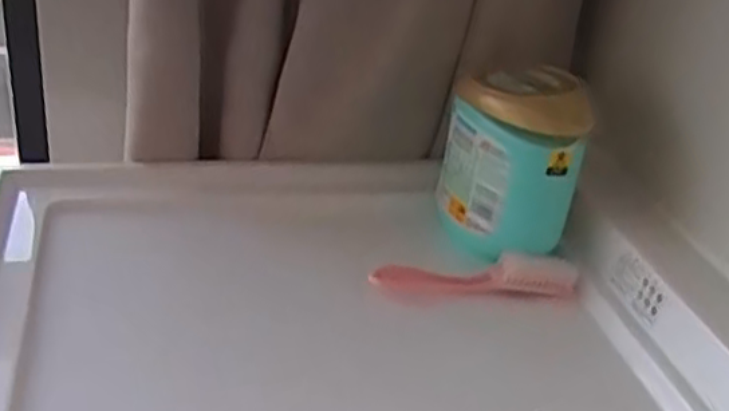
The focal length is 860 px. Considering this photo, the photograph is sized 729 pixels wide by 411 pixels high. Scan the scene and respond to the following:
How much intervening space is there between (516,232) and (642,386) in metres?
0.181

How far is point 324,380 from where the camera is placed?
0.870m

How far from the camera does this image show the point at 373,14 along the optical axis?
2.835ft

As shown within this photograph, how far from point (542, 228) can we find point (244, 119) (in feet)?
1.119

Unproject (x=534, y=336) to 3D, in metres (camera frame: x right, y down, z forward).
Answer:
(0.158, 0.122, 0.796)

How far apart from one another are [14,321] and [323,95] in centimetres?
50.8

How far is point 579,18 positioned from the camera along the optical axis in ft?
3.202

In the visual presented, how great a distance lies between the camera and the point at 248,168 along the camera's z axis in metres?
0.941

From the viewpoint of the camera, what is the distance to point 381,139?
1.030 metres

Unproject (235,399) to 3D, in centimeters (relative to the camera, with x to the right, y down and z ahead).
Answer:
(-14.0, 21.1, 93.6)

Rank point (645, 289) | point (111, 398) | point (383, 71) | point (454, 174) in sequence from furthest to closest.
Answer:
1. point (111, 398)
2. point (383, 71)
3. point (454, 174)
4. point (645, 289)

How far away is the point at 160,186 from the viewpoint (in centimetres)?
90.9

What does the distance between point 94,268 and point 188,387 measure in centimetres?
17.3

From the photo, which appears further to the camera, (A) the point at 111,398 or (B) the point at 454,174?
(A) the point at 111,398

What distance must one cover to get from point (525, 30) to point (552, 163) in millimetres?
253

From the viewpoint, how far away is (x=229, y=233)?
0.873 metres

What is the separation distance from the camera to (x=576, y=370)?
792 millimetres

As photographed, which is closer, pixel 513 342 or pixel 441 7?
pixel 513 342

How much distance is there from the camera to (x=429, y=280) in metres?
0.789

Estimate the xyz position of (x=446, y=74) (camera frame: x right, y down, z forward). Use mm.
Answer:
(93, -148, 966)

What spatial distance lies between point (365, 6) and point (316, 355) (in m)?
0.355

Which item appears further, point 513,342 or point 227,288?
point 227,288

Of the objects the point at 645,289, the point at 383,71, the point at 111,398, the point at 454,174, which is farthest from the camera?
the point at 111,398
